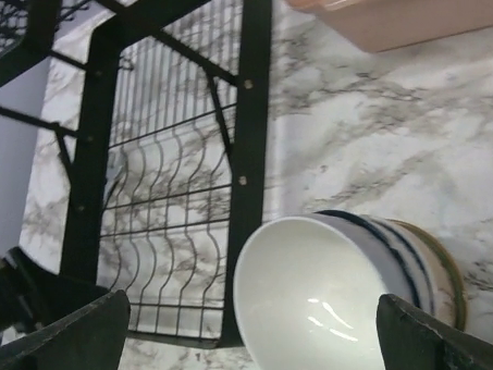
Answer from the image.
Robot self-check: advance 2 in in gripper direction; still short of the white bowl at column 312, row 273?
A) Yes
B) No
A
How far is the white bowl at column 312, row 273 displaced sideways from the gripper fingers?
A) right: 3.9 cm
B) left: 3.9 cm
A
